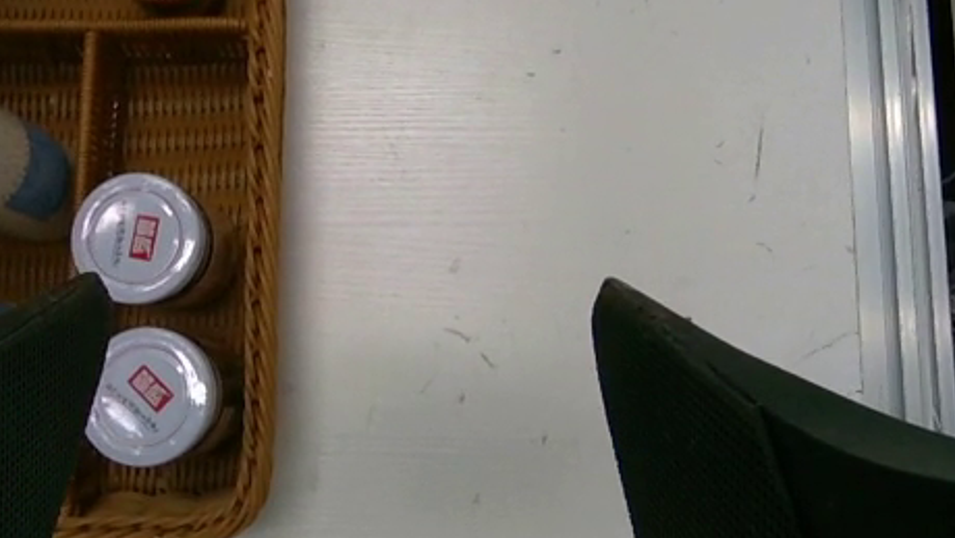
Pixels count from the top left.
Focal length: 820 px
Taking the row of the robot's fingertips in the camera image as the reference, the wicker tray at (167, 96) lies above it.
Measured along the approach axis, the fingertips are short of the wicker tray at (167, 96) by 10.9 inches.
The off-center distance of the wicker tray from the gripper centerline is 4.9 inches to the left.
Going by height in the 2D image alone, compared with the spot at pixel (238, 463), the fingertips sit higher.
